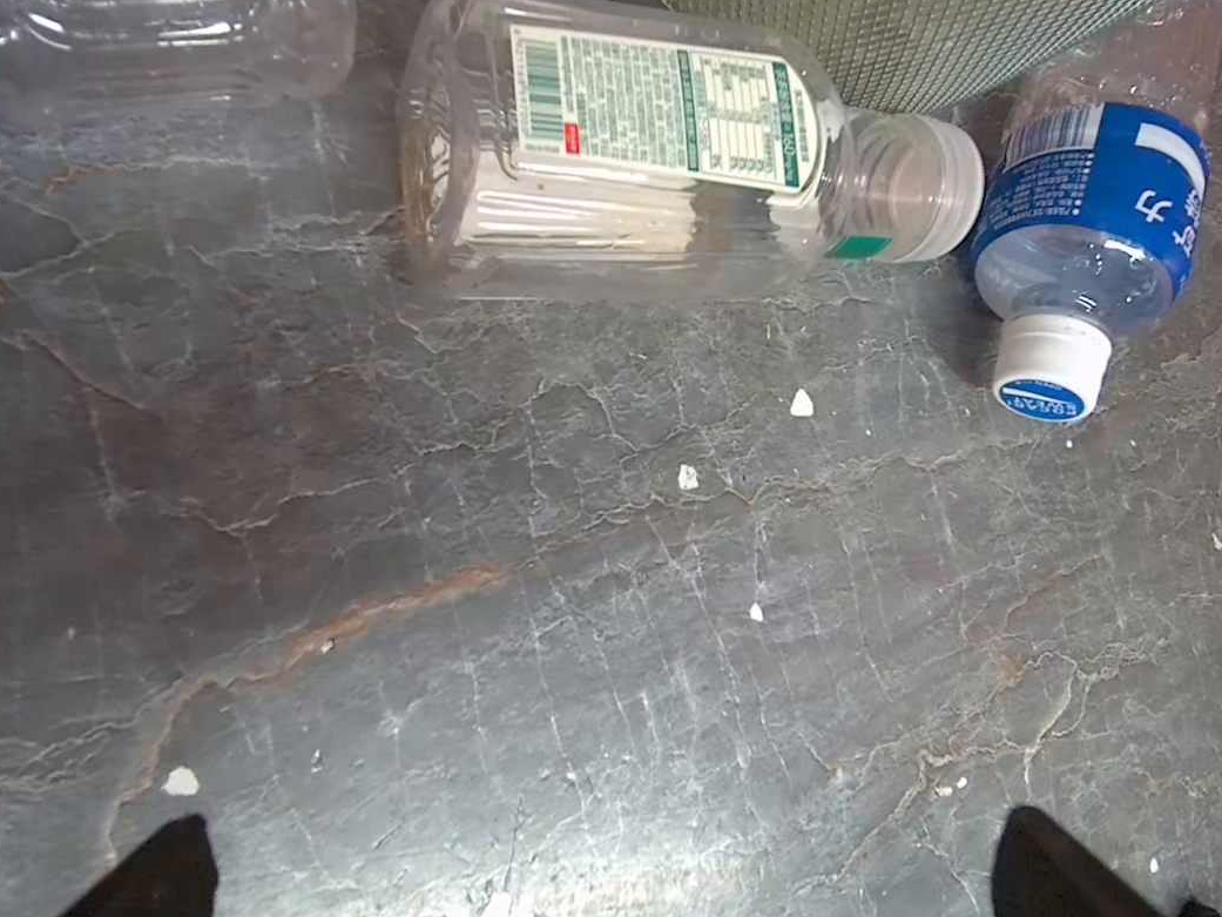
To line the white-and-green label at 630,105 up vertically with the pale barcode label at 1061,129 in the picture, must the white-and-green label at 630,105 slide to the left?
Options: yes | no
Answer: no
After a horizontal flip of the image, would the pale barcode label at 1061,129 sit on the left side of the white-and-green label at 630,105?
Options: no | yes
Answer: yes
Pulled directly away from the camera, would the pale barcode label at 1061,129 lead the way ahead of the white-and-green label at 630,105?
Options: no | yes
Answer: yes
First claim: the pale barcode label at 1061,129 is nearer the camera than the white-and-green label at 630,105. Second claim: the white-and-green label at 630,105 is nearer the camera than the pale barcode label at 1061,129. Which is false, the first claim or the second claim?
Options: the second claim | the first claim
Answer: the first claim
